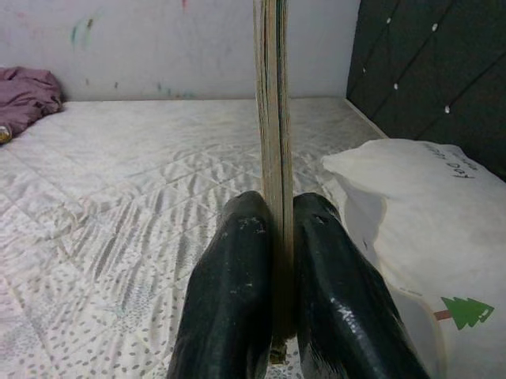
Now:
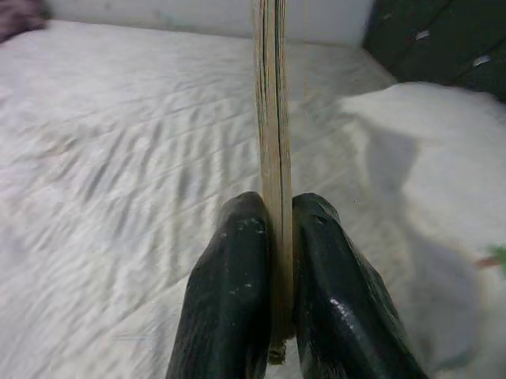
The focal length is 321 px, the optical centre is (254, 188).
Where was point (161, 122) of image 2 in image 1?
[163, 192]
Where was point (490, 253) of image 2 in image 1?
[447, 307]
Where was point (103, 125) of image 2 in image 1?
[112, 200]
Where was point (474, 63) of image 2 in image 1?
[441, 113]
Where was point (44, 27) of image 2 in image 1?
[61, 110]
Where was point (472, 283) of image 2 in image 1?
[431, 334]
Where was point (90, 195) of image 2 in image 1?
[101, 268]
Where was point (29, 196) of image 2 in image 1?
[48, 274]
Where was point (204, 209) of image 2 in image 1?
hidden
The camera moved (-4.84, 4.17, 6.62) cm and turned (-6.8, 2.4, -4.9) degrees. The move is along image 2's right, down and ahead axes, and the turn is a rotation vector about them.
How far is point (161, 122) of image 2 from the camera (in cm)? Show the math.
In image 1: (163, 192)
Lens distortion: small
Without the rotation = (163, 192) rotated by (6.8, -2.4, 4.9) degrees = (149, 145)
Parallax in y = 145 − 122 = 23 px
Pixels from centre = 145 − 188 = -43 px
Depth = (focal length × move down − pixels from centre × move ahead) ÷ parallax = (321 × 4.17 − (-43) × 6.62) ÷ 23 = (1338.57 − (-284.66)) ÷ 23 = 1623.23 ÷ 23 = 70.6 cm
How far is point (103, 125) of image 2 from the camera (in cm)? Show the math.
In image 1: (112, 200)
Lens distortion: small
Without the rotation = (112, 200) rotated by (6.8, -2.4, 4.9) degrees = (96, 149)
Parallax in y = 149 − 125 = 24 px
Pixels from centre = 149 − 188 = -39 px
Depth = (focal length × move down − pixels from centre × move ahead) ÷ parallax = (321 × 4.17 − (-39) × 6.62) ÷ 24 = (1338.57 − (-258.18)) ÷ 24 = 1596.75 ÷ 24 = 66.5 cm
